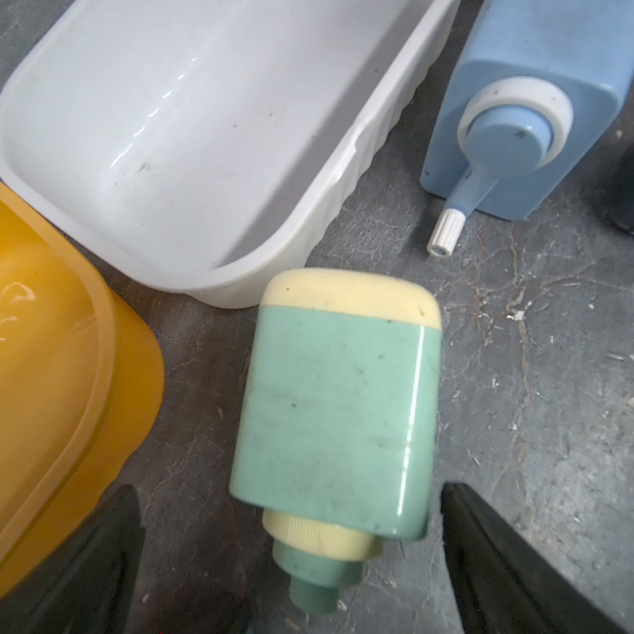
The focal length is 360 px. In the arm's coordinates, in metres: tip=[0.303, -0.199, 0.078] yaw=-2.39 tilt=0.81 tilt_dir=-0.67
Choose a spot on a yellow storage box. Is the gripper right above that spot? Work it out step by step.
Yellow storage box: at (109, 350)
Where the gripper would land: (284, 508)
Error right in the image ≈ -0.062 m
Error up in the image ≈ 0.044 m
Image right, in the arm's axes = (cos(yaw), sin(yaw)) = (cos(-2.39), sin(-2.39)) = (-0.731, -0.683)
Image up, in the arm's axes = (-sin(yaw), cos(yaw)) = (0.683, -0.731)
Move = error right × image right + error up × image up = -0.062 × (-0.731, -0.683) + 0.044 × (0.683, -0.731) = (0.075, 0.010) m
Target = tip + move = (0.303, -0.199) + (0.075, 0.010) = (0.378, -0.189) m
Length of the move = √(0.075² + 0.010²) = 0.076 m
Lined up (within 0.02 m)? 0.076 ≥ 0.02, so no
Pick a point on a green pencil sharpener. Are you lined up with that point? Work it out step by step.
Green pencil sharpener: at (338, 406)
Where the gripper would land: (284, 508)
Error right in the image ≈ 0.015 m
Error up in the image ≈ 0.024 m
Image right, in the arm's axes = (cos(yaw), sin(yaw)) = (cos(-2.39), sin(-2.39)) = (-0.731, -0.683)
Image up, in the arm's axes = (-sin(yaw), cos(yaw)) = (0.683, -0.731)
Move = error right × image right + error up × image up = 0.015 × (-0.731, -0.683) + 0.024 × (0.683, -0.731) = (0.005, -0.028) m
Target = tip + move = (0.303, -0.199) + (0.005, -0.028) = (0.308, -0.227) m
Length of the move = √(0.005² + (-0.028)²) = 0.028 m
Lined up (within 0.02 m)? 0.028 ≥ 0.02, so no
